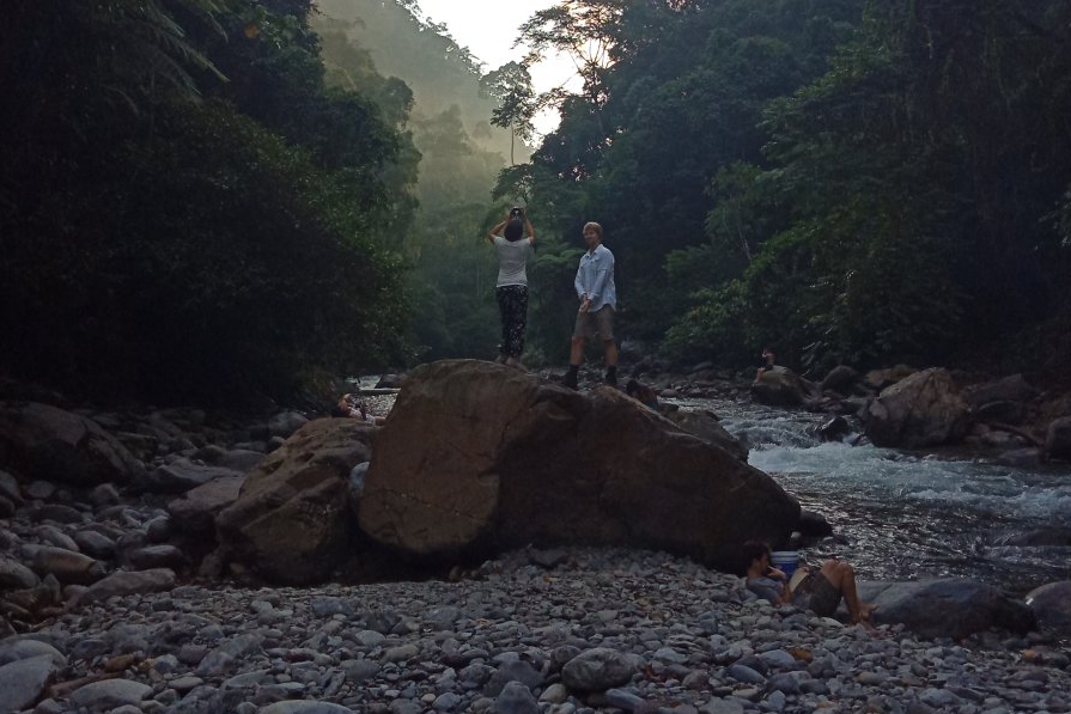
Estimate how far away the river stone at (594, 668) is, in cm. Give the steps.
Opposite edges: (561, 674), (636, 666)
True size ≈ 28.1 cm
Apparent size = √((636 - 561)² + (674 - 666)²) = 75 px
Focal length ≈ 1070 px
Depth = focal length × true size / apparent size = 1070 × 28.1 / 75 = 400.9 cm
